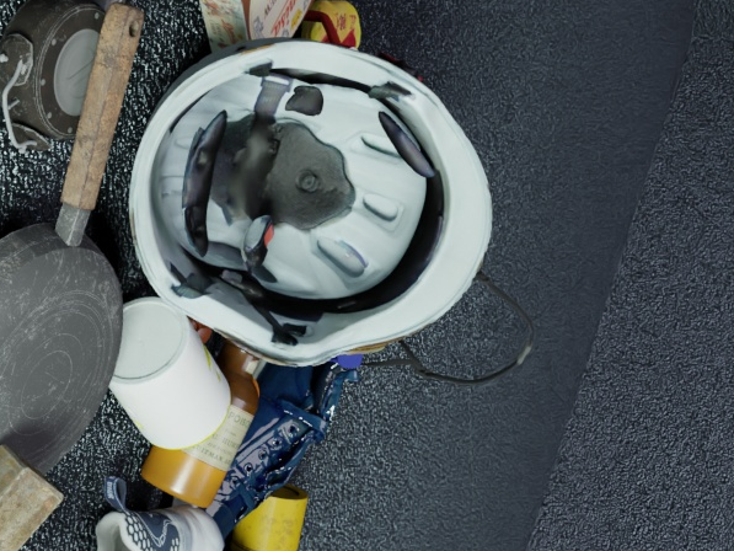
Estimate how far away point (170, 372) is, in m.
0.85
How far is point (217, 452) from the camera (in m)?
0.94
